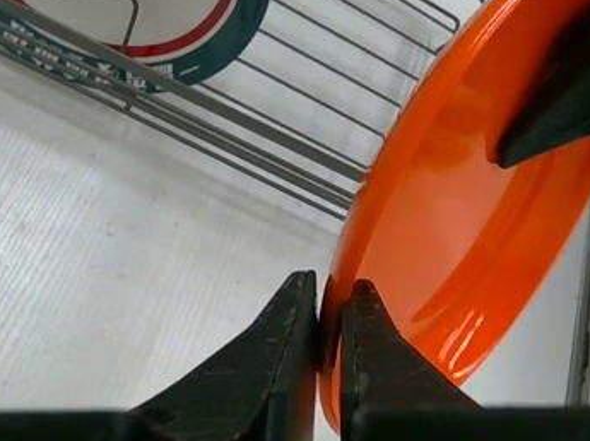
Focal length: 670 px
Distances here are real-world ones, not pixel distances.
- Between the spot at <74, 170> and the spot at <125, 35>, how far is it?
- About 8.7 cm.
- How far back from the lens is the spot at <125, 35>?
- About 36.8 cm.
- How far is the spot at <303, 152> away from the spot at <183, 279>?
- About 12.0 cm.
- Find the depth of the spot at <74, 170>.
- About 40.2 cm.
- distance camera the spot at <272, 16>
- About 47.9 cm.
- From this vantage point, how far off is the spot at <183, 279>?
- About 40.4 cm.
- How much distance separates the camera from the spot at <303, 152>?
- About 45.8 cm.
